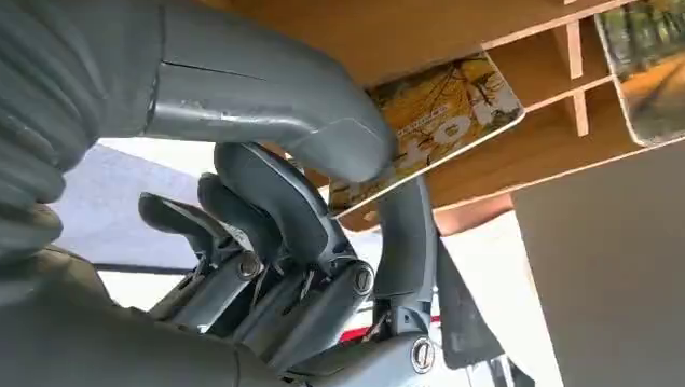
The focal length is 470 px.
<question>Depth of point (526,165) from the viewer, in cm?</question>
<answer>16.6 centimetres.</answer>
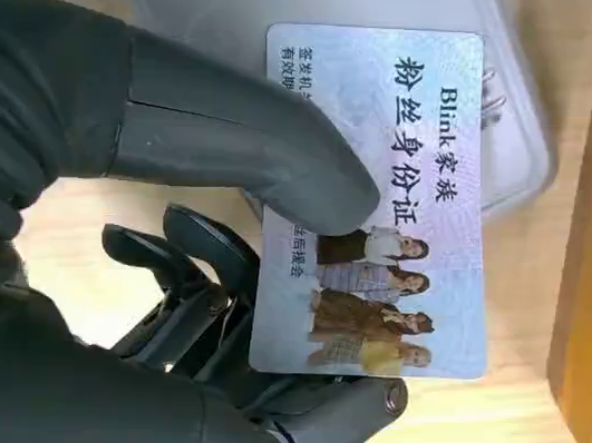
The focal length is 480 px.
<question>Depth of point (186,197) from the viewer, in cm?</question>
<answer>17.0 centimetres.</answer>
